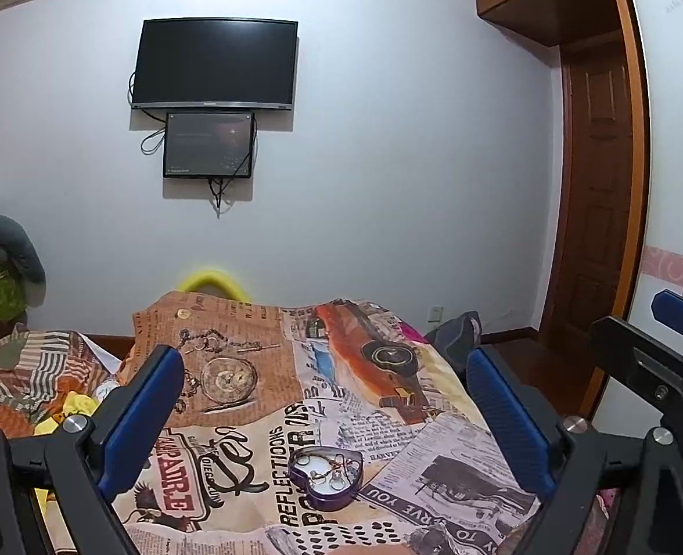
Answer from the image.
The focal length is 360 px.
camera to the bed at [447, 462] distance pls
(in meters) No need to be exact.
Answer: 0.5
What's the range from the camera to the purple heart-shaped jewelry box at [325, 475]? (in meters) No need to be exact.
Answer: 0.4
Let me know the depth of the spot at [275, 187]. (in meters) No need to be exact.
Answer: 1.6
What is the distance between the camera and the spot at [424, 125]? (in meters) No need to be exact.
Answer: 1.7
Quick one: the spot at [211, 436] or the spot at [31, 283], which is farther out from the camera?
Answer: spot at [31, 283]
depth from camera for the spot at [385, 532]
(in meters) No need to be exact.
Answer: 0.3
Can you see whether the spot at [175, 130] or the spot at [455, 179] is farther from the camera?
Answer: spot at [455, 179]
